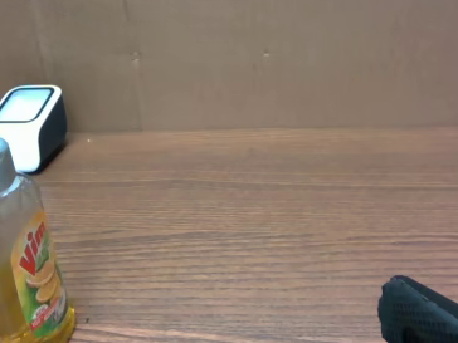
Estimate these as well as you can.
How far must the end effector move forward until its tips are level with the bottle?
12.9 centimeters
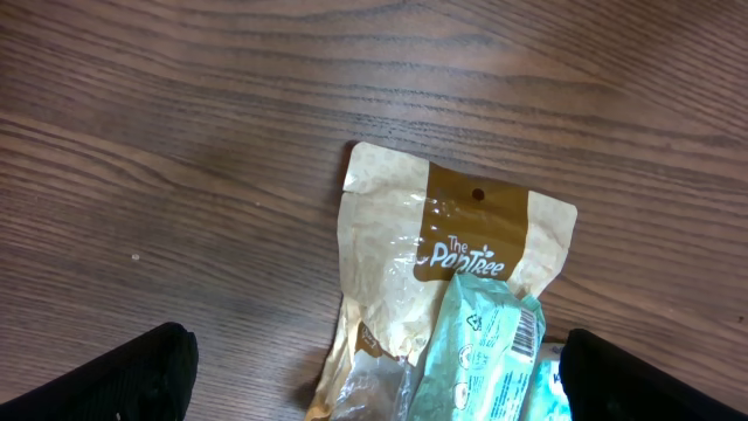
How far must the end effector move forward until its tips are level with the cream-and-brown snack bag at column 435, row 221?
10.7 centimeters
